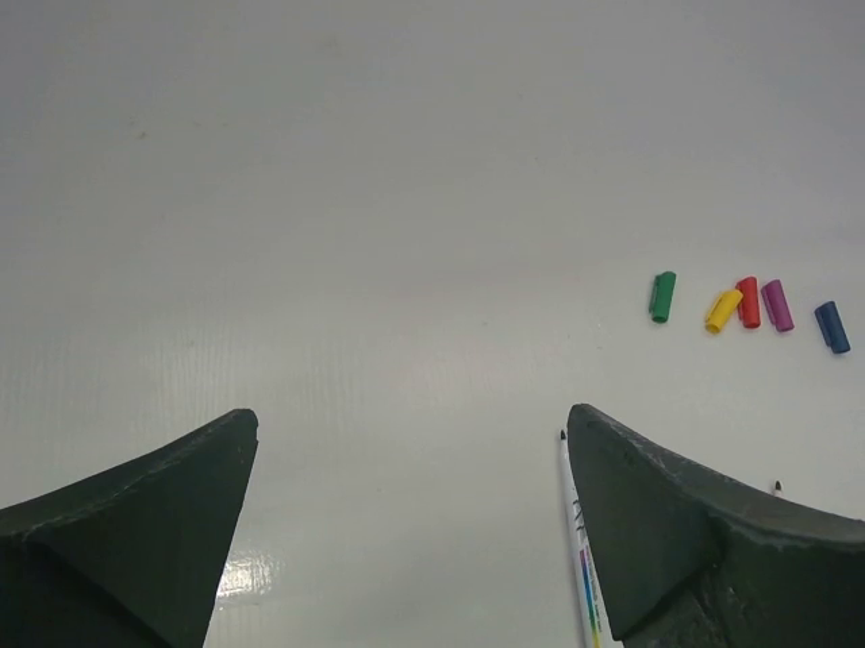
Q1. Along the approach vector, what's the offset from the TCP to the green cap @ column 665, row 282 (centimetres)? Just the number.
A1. 20.8

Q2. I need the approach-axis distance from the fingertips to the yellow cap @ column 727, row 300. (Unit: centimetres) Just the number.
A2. 20.0

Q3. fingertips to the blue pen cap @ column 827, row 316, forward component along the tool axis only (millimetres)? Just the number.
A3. 200

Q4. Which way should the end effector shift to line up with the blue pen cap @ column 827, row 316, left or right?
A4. right

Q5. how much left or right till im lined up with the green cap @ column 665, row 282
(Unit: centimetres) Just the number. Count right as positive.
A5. +18.0

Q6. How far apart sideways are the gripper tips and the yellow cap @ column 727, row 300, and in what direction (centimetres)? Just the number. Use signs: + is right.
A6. +22.9

